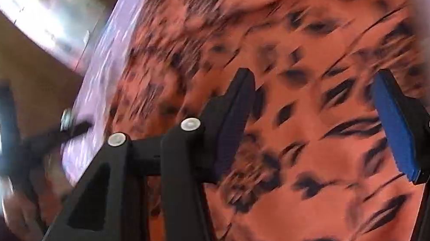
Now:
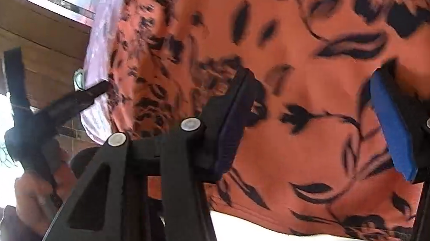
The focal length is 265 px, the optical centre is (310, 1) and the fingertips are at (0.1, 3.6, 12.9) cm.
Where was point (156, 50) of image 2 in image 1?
[167, 119]
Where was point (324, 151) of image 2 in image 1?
[331, 212]
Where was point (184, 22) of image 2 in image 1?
[199, 97]
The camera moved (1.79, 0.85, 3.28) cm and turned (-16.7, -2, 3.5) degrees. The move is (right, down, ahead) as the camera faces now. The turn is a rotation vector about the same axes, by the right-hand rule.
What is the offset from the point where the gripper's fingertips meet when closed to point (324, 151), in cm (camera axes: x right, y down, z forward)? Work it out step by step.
In image 1: (331, 212)
Lens distortion: too large to triangulate
Estimated depth ≈ 12.7 cm
Right of the camera ≈ 0.8 cm
Down from the camera ≈ 8.1 cm
From the fingertips = (right, down, depth) - fingertips = (0.8, 8.1, 12.7) - (0.1, 3.6, 12.9) = (0.7, 4.5, -0.2) cm
Would the fingertips close on that exact spot? no
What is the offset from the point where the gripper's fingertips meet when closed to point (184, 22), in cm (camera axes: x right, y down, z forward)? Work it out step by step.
In image 1: (199, 97)
Lens distortion: large, but it mostly cancels out here
With the camera's turn undone = (199, 97) rotated by (16.7, 2, -3.5) degrees = (219, 21)
Disparity in x = 219 - 184 = 35 px
Pixels from centre = 219 - 310 = -91 px
Depth = (focal length · move right - pixels from centre · move ahead) / disparity = (265 · 1.79 - (-91) · 3.28) / 35 = (474.35 - (-298.48)) / 35 = 772.83 / 35 = 22.1 cm
Right of the camera ≈ -11.4 cm
Down from the camera ≈ 1.9 cm
From the fingertips = (right, down, depth) - fingertips = (-11.4, 1.9, 22.1) - (0.1, 3.6, 12.9) = (-11.5, -1.7, 9.2) cm
Would the fingertips close on that exact spot? no
